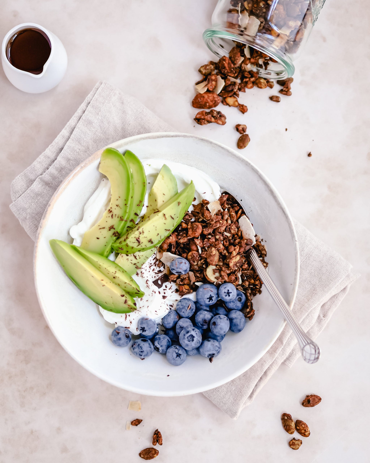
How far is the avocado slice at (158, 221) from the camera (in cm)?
52.8
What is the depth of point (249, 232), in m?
0.515
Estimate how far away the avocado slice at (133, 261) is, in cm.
53.7
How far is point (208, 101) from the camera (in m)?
0.592
